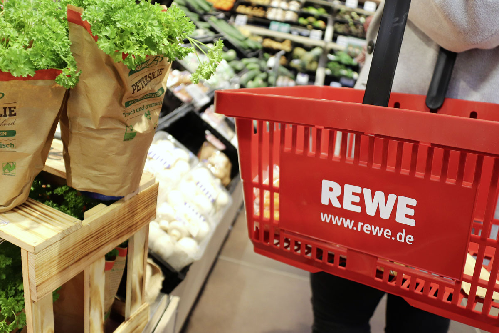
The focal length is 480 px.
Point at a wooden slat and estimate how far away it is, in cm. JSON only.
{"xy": [91, 241], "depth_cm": 57.7}
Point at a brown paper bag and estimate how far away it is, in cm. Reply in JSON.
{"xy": [109, 116], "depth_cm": 53.2}
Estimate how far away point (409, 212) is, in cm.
50.2
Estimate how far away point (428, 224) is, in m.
0.500
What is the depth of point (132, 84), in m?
0.530
